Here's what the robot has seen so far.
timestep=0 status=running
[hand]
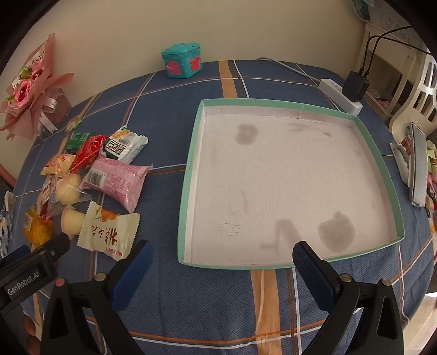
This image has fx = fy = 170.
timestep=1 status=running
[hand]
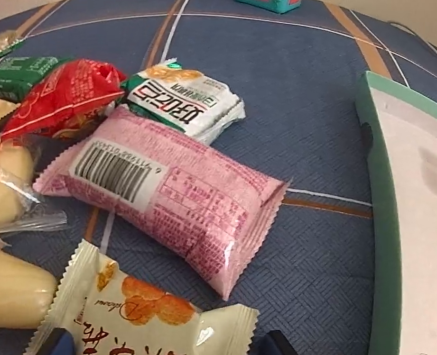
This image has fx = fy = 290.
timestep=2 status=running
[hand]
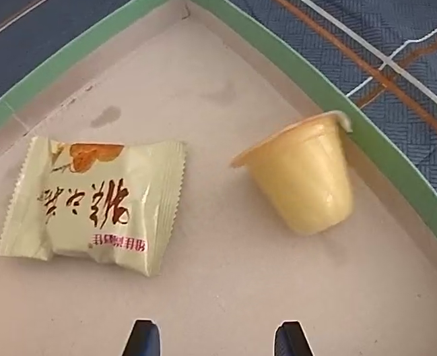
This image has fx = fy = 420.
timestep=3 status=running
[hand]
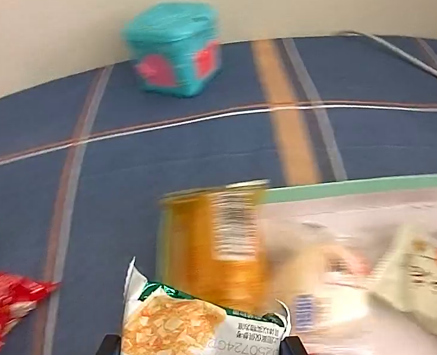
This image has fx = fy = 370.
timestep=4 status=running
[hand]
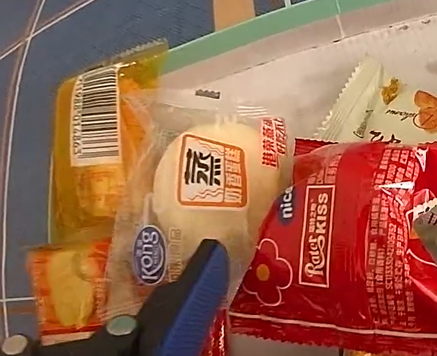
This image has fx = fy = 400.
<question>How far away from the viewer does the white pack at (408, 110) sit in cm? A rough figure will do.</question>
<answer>Approximately 14 centimeters.</answer>
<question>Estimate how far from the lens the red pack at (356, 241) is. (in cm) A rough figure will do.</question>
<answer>Approximately 10 centimeters.</answer>
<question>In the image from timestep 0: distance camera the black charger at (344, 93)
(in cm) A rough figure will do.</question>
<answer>Approximately 25 centimeters.</answer>
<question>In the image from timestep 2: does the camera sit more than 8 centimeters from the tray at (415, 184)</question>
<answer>Yes.</answer>
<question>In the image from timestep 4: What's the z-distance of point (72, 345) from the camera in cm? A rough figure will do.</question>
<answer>Approximately 8 centimeters.</answer>
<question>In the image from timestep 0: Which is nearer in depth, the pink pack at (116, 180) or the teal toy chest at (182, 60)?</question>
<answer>The pink pack.</answer>
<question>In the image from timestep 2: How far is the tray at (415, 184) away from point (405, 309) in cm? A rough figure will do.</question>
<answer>Approximately 5 centimeters.</answer>
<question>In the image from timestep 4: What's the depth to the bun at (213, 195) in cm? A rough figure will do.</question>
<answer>Approximately 14 centimeters.</answer>
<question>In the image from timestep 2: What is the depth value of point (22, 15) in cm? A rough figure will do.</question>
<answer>Approximately 29 centimeters.</answer>
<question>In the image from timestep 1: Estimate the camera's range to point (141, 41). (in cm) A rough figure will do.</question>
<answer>Approximately 25 centimeters.</answer>
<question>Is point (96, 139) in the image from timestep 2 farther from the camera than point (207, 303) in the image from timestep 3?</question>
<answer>Yes.</answer>
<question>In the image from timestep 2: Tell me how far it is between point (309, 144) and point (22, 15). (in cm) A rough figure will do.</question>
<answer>Approximately 27 centimeters.</answer>
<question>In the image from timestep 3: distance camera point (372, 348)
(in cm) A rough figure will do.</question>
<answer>Approximately 20 centimeters.</answer>
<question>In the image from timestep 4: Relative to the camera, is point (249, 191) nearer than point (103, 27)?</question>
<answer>Yes.</answer>
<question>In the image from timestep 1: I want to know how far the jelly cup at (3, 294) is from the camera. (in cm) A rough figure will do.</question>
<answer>Approximately 9 centimeters.</answer>
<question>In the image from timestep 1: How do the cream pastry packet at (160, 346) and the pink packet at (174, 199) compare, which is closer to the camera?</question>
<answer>The cream pastry packet.</answer>
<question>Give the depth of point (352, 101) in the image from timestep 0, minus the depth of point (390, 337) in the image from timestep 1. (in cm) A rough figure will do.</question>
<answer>15 centimeters.</answer>
